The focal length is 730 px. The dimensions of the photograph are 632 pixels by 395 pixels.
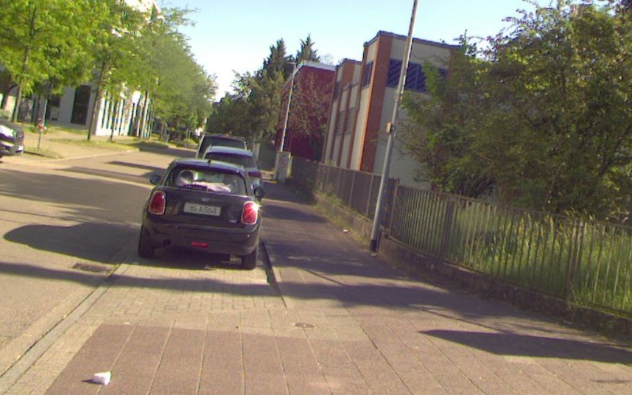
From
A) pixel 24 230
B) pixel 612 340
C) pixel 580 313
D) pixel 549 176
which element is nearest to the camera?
pixel 612 340

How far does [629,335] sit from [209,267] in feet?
18.4

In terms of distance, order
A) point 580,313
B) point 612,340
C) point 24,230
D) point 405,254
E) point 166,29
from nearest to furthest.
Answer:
point 612,340
point 580,313
point 24,230
point 405,254
point 166,29

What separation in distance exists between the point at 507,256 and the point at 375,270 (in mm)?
2111

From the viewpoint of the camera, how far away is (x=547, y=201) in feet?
48.5

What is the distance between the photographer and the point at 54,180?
791 inches

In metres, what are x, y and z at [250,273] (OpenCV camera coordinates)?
(-0.93, 1.04, 10.45)

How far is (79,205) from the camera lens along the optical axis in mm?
15600

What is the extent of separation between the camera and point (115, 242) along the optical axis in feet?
37.9

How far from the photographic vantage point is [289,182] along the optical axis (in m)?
36.8

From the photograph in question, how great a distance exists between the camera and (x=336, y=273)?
1106 cm

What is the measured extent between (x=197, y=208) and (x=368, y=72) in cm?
1870

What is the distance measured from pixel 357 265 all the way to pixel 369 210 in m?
4.41

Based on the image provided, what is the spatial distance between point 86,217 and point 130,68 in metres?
33.7

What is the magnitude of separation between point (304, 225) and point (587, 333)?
32.3 feet

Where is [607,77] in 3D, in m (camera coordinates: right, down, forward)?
(5.38, -2.12, 13.12)

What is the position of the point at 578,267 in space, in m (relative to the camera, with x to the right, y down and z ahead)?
(3.63, 0.92, 9.94)

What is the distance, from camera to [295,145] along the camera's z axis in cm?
5856

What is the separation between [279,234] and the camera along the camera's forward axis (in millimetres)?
15190

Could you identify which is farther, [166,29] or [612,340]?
[166,29]

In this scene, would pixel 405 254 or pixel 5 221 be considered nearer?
pixel 5 221

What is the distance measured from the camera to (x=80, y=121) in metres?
73.1

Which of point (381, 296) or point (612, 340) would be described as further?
point (381, 296)
